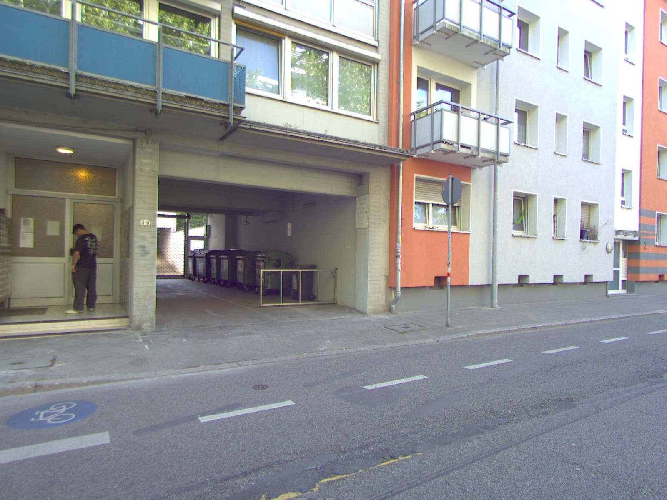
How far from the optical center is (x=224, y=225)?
747 inches

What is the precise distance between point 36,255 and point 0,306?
3.89 feet

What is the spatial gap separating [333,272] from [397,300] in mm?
2023

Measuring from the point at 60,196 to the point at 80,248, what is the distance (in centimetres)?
181

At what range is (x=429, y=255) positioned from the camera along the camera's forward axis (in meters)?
11.0

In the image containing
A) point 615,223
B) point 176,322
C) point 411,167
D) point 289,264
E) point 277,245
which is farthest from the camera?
point 615,223

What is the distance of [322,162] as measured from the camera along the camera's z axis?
940 centimetres

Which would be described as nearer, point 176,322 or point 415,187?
point 176,322

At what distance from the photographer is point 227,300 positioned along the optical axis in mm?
10958

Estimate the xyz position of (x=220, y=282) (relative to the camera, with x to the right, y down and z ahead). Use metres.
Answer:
(-4.68, 1.29, 16.85)

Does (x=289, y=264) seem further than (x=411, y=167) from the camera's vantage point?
Yes

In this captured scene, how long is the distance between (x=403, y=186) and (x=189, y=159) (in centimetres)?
520

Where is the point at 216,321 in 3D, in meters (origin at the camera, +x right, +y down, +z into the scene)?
(-2.36, 1.38, 8.16)

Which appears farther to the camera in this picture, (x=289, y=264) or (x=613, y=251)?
(x=613, y=251)

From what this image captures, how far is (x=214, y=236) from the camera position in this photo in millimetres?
20011

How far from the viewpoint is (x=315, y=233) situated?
12608 mm

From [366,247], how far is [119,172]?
237 inches

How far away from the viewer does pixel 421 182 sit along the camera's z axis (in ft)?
36.9

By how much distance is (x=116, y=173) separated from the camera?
934cm

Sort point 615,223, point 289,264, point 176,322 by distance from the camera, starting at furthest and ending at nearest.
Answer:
point 615,223
point 289,264
point 176,322

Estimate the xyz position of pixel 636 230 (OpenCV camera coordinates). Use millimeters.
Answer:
(11676, -725, 16114)

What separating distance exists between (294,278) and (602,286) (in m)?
12.1

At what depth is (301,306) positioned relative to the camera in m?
10.3
